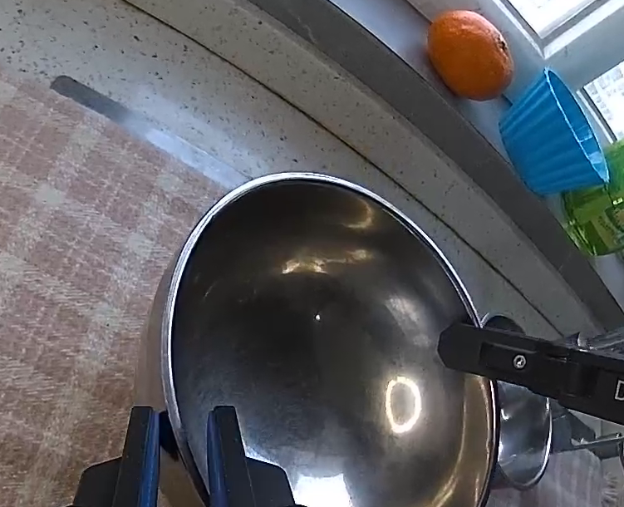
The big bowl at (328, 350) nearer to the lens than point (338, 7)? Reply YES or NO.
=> YES
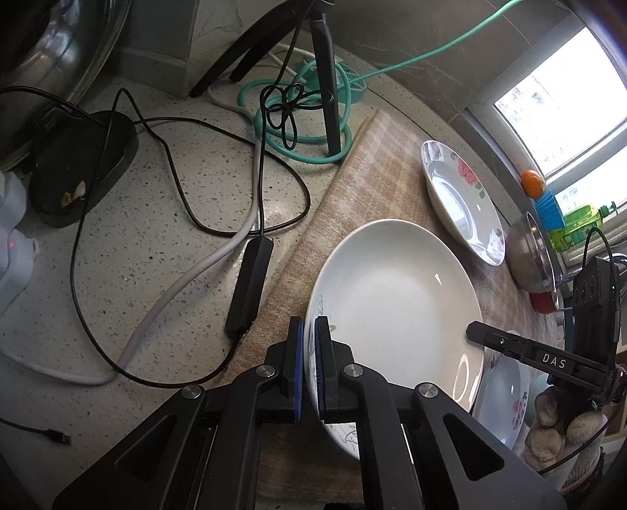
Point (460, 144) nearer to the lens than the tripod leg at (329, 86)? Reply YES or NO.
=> NO
